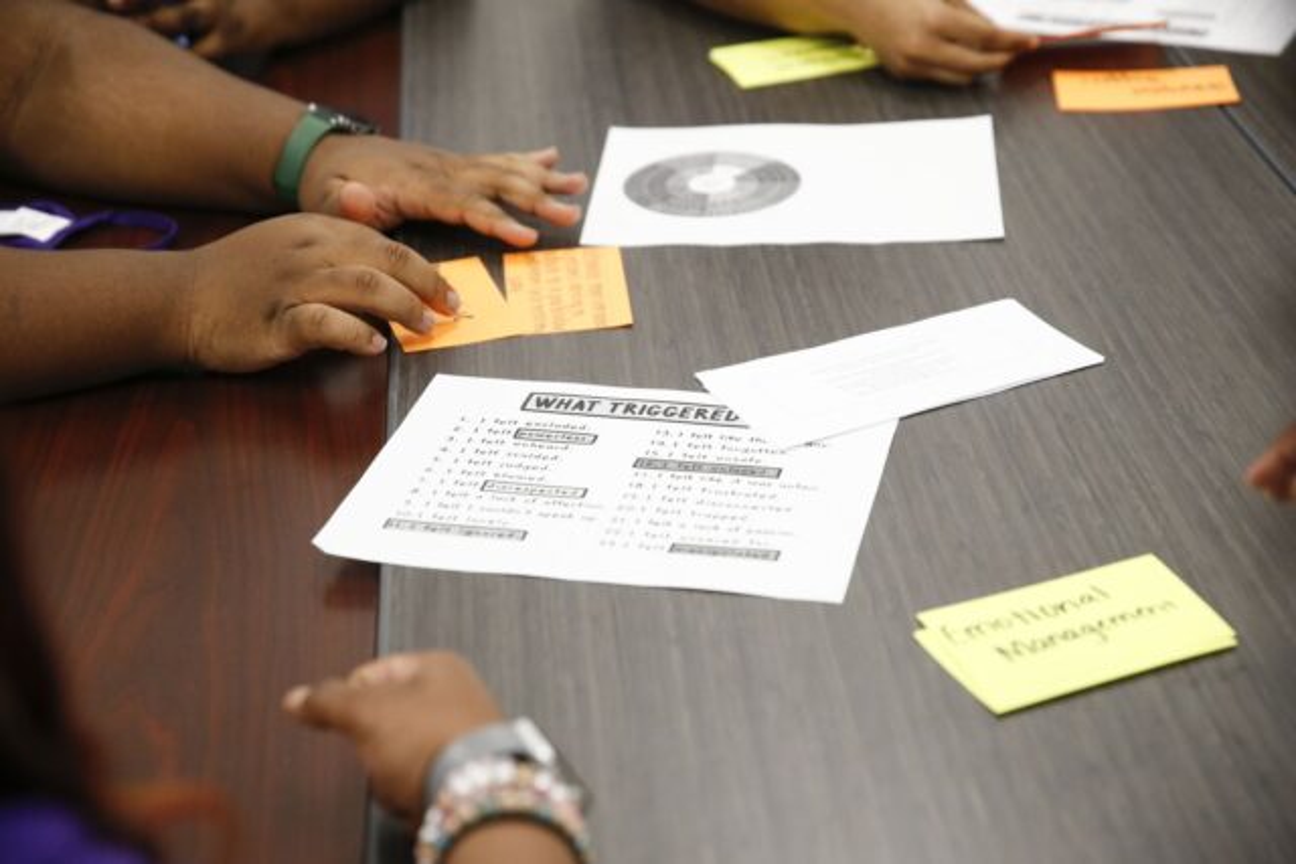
**In this image, which is closer: the white paper worksheet at <610, 492> or the orange sticky note at <1143, 90>?**
The nearer one is the white paper worksheet.

**What depth would a depth sensor at the camera report for the yellow sticky note with handwriting at <1072, 632>? Roughly is fine.**
I'd say 1.1 meters.

**How long is the white paper worksheet at <610, 492> physically? Roughly is fine.**
I'd put the white paper worksheet at <610, 492> at 0.3 meters.

**Measure the orange sticky note at <1143, 90> to the white paper worksheet at <610, 492>, straight line. Roughly is fine.**
I get 0.6 meters.

